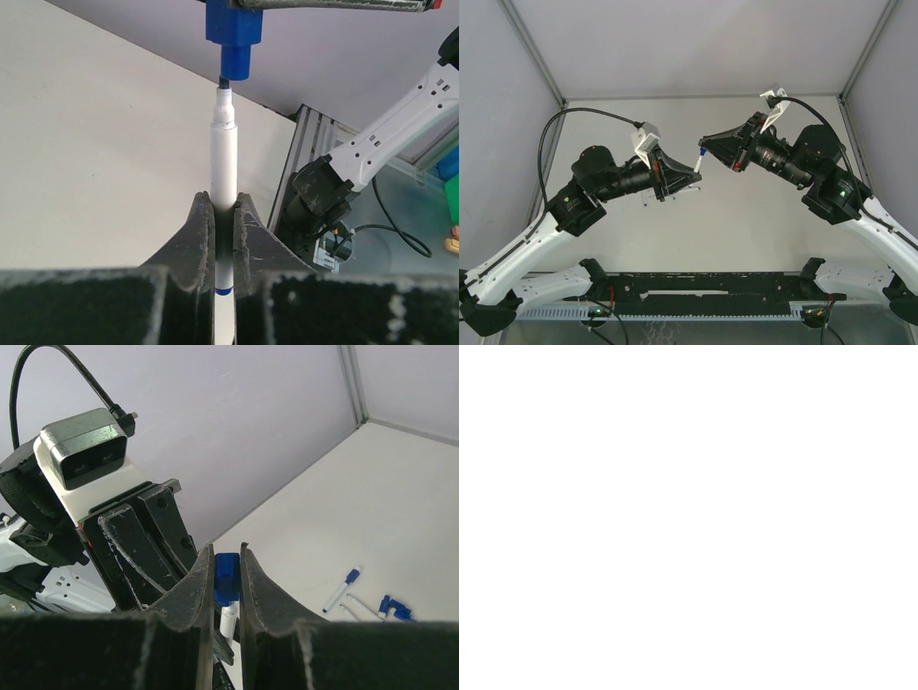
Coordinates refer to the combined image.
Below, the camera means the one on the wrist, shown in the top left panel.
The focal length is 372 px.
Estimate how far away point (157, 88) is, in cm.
73.5
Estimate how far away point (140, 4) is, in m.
0.789
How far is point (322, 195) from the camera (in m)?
0.520
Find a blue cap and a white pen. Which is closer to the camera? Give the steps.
Blue cap: pixel (234, 29), depth ≈ 10.0 cm
White pen: pixel (223, 154), depth ≈ 12.0 cm
Depths: 10.0 < 12.0
Closer: blue cap
